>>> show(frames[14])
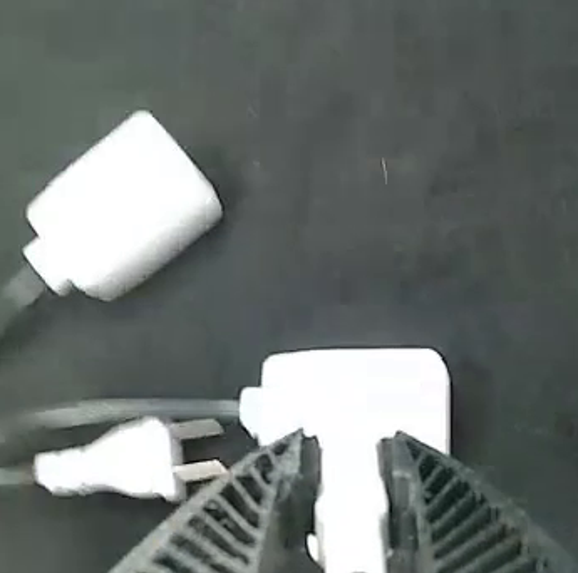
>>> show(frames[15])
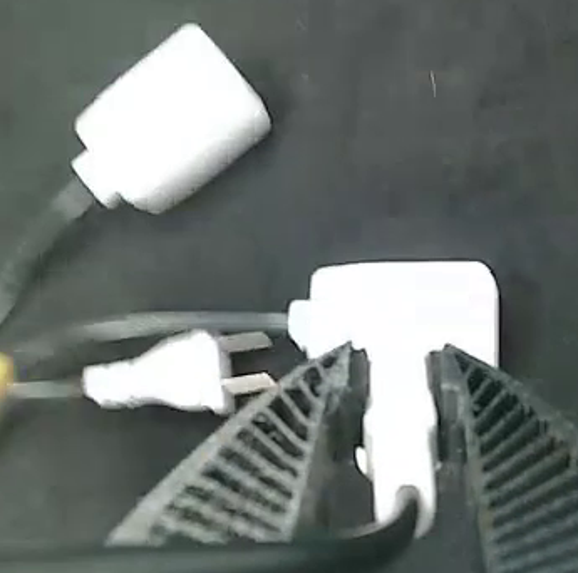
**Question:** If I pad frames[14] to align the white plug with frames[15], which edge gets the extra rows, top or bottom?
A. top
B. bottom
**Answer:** B. bottom

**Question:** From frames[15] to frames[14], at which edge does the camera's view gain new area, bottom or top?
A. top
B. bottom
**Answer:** A. top

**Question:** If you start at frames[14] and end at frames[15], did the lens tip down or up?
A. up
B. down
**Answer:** B. down

